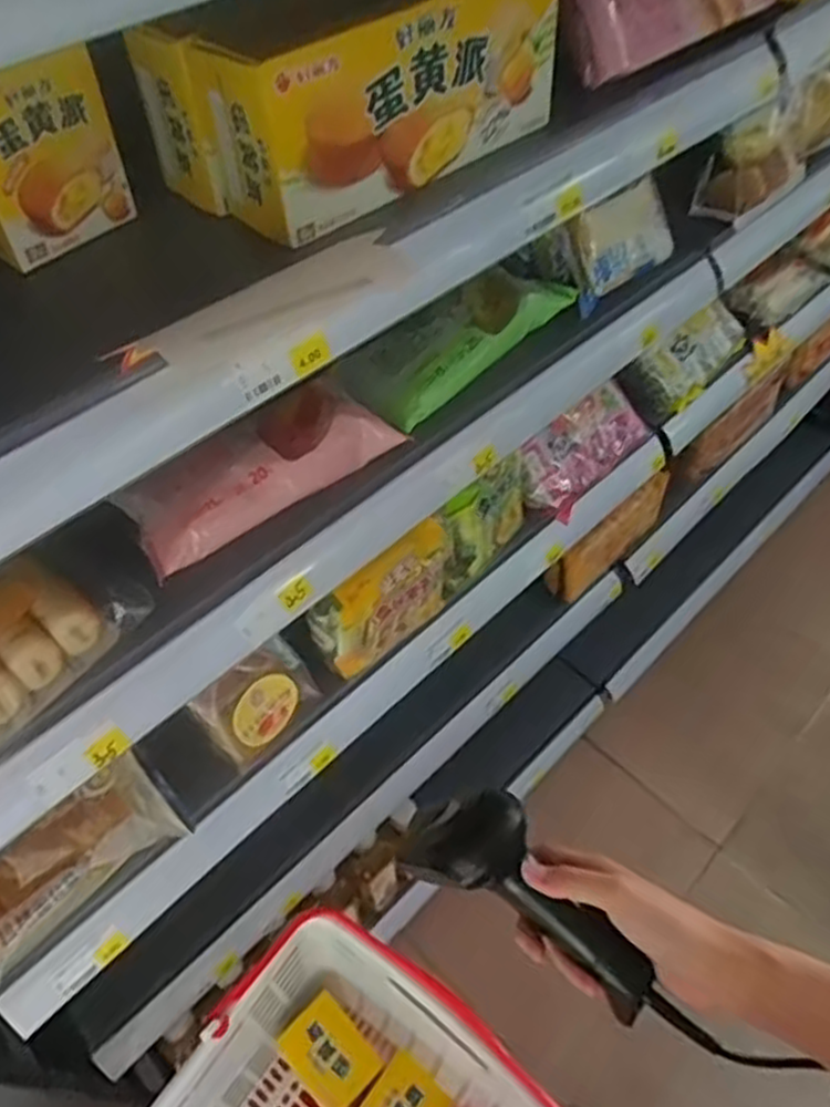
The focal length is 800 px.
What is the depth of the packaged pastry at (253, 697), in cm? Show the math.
Endpoints: (211, 741), (305, 666)
Physical size ≈ 10.8 cm
Size in pixels = √((305 − 211)² + (741 − 666)²) = 120 px
Depth = focal length × physical size ÷ size in pixels = 800 × 10.8 ÷ 120 = 72.0 cm
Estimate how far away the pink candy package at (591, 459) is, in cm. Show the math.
Endpoints: (628, 400), (525, 503)
Physical size ≈ 15.8 cm
Size in pixels = √((628 − 525)² + (503 − 400)²) = 146 px
Depth = focal length × physical size ÷ size in pixels = 800 × 15.8 ÷ 146 = 86.6 cm
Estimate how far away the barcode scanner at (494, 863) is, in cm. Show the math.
Endpoints: (416, 815), (655, 981)
Physical size ≈ 18.3 cm
Size in pixels = √((655 − 416)² + (981 − 815)²) = 291 px
Depth = focal length × physical size ÷ size in pixels = 800 × 18.3 ÷ 291 = 50.3 cm
